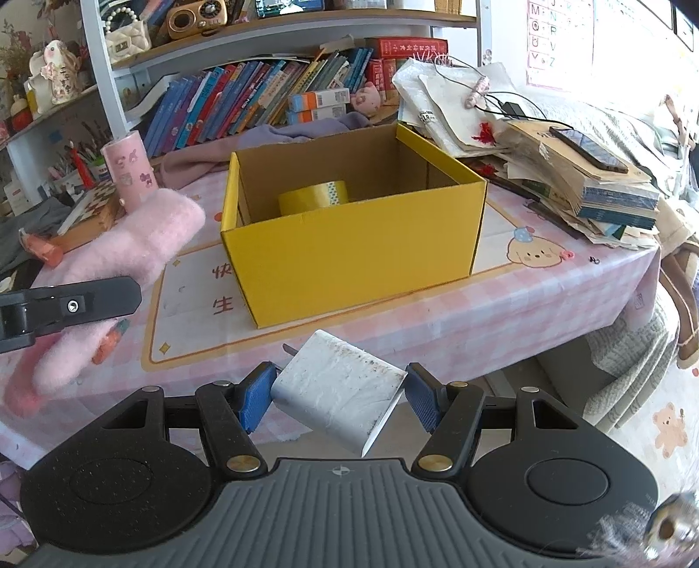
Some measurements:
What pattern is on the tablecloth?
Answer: The tablecloth has a checked pattern.
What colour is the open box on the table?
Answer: The open box is yellow on the outside.
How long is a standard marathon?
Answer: A standard marathon is about 42.2 kilometres long.
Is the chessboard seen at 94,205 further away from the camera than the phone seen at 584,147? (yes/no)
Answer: yes
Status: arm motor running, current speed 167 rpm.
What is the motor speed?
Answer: The motor speed is 167 rpm.
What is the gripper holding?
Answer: A scuffed white block-like object
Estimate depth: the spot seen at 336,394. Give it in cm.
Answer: 11.9 cm
